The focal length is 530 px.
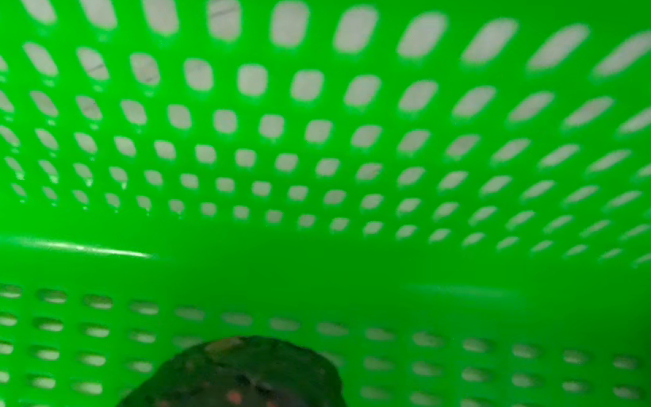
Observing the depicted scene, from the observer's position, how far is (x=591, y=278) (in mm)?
136

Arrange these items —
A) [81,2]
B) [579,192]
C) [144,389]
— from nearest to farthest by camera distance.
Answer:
[81,2]
[144,389]
[579,192]

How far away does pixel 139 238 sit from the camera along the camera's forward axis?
0.402 ft

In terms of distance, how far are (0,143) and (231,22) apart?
5.5cm

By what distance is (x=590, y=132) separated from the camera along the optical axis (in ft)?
0.279

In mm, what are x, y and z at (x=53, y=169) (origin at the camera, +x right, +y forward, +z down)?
(-53, 97, -6)

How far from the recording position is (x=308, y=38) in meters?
0.066

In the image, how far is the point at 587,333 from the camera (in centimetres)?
14.5

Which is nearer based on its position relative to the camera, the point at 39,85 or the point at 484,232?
the point at 39,85

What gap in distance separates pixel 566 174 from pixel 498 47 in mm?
35

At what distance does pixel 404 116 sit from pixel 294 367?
0.040m

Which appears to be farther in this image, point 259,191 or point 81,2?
point 259,191

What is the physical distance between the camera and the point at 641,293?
5.48 inches

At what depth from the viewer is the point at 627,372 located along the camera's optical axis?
0.146 metres

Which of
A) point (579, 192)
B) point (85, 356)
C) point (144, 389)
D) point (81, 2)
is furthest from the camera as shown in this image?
point (85, 356)

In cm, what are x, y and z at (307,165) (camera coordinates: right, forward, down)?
(-0.4, 9.6, -0.6)

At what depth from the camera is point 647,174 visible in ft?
0.314

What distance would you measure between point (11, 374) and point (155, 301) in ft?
0.131

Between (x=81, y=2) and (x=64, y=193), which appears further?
(x=64, y=193)

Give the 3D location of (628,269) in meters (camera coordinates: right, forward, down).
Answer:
(0.063, 0.131, 0.014)

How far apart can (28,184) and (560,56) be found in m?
0.095

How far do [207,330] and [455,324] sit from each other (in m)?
0.061

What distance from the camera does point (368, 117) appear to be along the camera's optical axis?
0.082 metres
